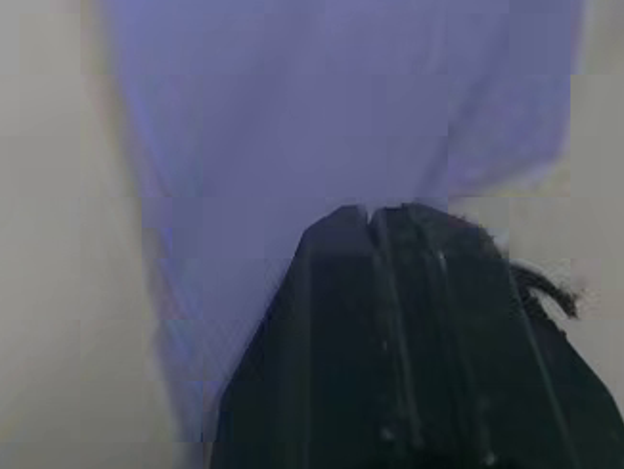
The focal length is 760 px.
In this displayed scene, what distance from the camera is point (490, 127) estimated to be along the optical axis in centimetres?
10.8

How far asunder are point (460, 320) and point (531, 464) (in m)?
0.01

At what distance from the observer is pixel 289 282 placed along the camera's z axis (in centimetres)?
7.6

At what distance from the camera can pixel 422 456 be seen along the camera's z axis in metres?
0.06

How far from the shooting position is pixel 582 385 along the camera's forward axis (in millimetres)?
66

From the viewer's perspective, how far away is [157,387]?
8.6 centimetres

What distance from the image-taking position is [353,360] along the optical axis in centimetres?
6.3

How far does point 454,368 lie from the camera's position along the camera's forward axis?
6.2 cm

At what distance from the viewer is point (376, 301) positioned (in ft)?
0.22

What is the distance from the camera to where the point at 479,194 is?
10.3 cm

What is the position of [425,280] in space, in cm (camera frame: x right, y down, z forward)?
(1.0, 0.4, 6.9)

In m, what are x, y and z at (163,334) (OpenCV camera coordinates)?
(-0.017, 0.011, 0.089)

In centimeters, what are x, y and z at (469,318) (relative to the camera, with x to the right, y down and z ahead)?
(1.4, 0.7, 6.6)

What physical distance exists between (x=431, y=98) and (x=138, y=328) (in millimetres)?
52
